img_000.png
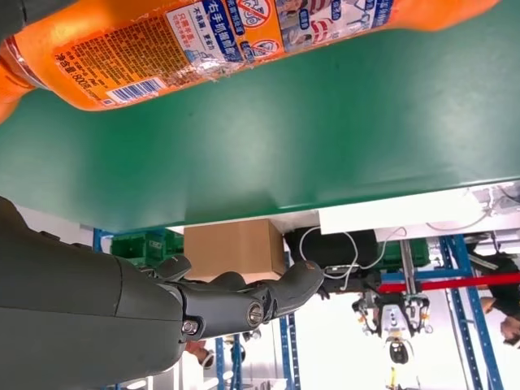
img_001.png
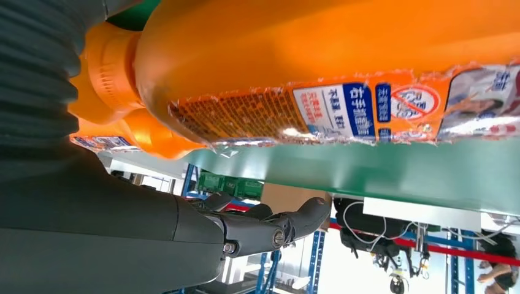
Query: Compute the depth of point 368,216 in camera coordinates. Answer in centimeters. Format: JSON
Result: {"answer_cm": 84.9}
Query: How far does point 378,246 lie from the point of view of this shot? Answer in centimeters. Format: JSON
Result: {"answer_cm": 84.9}
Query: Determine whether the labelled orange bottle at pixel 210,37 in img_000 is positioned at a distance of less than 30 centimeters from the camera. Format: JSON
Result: {"answer": true}
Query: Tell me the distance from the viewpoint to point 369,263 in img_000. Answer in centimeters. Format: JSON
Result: {"answer_cm": 86.0}
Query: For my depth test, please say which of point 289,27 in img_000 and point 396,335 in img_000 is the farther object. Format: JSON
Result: {"answer": "point 396,335 in img_000"}
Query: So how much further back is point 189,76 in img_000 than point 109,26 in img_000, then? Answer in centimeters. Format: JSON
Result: {"answer_cm": 3.0}
